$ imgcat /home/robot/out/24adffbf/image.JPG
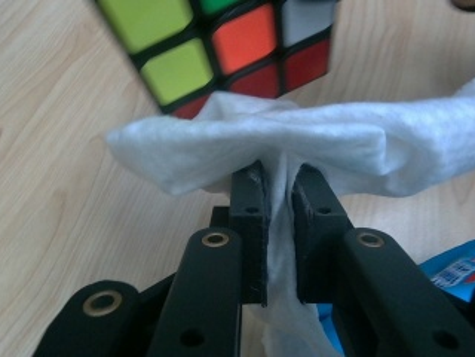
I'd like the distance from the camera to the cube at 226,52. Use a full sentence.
In camera coordinates, the cube at 226,52 has a depth of 8.1 cm.
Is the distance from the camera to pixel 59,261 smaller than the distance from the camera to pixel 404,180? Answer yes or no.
no
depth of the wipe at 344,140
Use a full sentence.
Looking through the camera, the wipe at 344,140 is about 8.6 cm away.
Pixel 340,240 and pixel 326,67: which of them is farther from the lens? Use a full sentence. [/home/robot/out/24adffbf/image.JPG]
Comparing pixel 340,240 with pixel 326,67, the object at greater depth is pixel 326,67.
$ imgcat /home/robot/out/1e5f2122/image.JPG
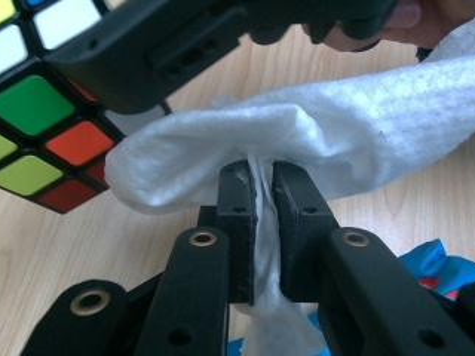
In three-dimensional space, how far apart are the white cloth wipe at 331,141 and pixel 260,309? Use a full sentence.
A straight line from the white cloth wipe at 331,141 to pixel 260,309 would be 5.0 cm long.
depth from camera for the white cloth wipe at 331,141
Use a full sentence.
The white cloth wipe at 331,141 lies at roughly 9.3 cm from the camera.
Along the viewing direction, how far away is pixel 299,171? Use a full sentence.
Seen from the camera, pixel 299,171 lies at a depth of 9.5 cm.
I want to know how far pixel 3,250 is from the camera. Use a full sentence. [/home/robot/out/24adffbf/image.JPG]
From where the picture was taken, pixel 3,250 is about 17.3 cm away.
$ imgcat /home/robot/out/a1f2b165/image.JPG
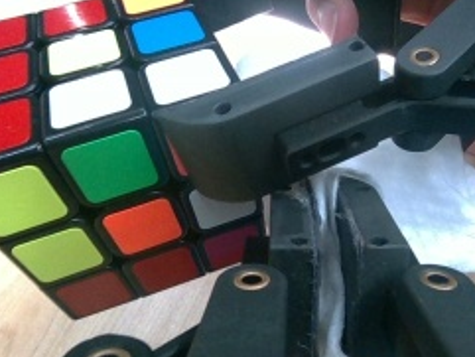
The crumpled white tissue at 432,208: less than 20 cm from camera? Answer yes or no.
yes
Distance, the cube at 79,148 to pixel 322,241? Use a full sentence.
Pixel 322,241 lies at a distance from the cube at 79,148 of about 6.2 cm.
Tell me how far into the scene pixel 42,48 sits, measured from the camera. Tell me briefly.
Pixel 42,48 appears at a camera distance of 8.9 cm.
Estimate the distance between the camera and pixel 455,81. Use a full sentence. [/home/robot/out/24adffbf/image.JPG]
From where the picture was taken, pixel 455,81 is about 22.8 cm away.
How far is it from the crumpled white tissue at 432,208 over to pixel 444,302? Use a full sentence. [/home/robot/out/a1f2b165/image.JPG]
Going straight from the crumpled white tissue at 432,208 to pixel 444,302 covers 4.3 cm.
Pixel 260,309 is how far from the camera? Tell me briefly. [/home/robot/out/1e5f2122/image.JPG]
From the lens, pixel 260,309 is about 8.5 cm away.
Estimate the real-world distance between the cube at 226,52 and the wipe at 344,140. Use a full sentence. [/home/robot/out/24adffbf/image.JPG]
Measured in 3D, the distance from the cube at 226,52 to the wipe at 344,140 is 3.8 cm.
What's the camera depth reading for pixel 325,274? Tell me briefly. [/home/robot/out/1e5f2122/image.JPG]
The depth of pixel 325,274 is 7.4 cm.
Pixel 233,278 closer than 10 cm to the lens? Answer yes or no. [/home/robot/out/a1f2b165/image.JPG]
yes
